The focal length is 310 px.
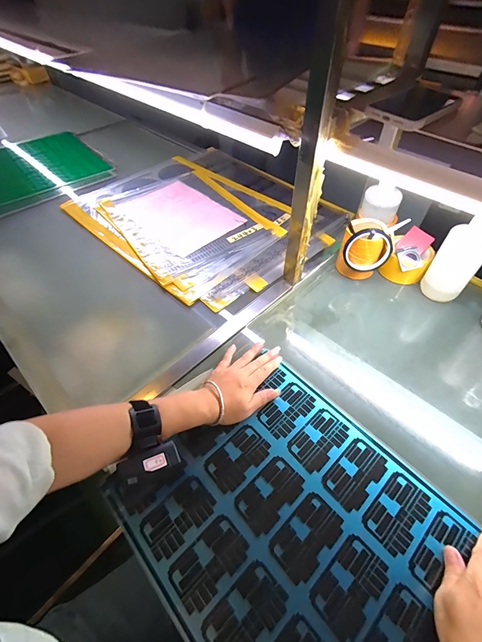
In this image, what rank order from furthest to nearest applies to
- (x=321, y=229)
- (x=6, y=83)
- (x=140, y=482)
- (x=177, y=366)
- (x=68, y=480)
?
1. (x=6, y=83)
2. (x=321, y=229)
3. (x=177, y=366)
4. (x=140, y=482)
5. (x=68, y=480)

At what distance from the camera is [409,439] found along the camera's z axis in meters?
0.452

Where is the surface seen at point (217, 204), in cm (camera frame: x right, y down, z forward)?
(-6.3, -31.0, 82.0)

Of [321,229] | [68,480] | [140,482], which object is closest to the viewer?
[68,480]

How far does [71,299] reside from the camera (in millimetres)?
688

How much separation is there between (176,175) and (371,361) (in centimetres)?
75.3

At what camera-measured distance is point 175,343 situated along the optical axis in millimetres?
589

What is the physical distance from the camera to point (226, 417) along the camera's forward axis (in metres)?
0.448

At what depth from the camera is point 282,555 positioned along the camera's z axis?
37.3 cm

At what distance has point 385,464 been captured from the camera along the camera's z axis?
0.435 metres

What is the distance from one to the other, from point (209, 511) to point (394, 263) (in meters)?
0.574

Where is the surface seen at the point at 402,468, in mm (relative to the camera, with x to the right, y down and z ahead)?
(225, 205, 431)

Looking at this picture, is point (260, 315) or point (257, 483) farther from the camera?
point (260, 315)

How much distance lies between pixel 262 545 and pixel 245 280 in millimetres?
459

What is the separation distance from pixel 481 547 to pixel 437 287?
0.427m

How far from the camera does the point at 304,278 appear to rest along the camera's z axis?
0.671 meters

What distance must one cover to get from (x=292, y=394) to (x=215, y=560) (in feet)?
0.795

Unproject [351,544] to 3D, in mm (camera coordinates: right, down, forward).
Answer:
(136, 275, 380)

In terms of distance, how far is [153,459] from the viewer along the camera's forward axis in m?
0.364

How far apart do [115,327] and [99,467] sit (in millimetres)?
334

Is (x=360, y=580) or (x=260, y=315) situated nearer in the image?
(x=360, y=580)

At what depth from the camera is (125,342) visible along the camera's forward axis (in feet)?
2.018

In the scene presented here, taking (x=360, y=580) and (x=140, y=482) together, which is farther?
(x=140, y=482)
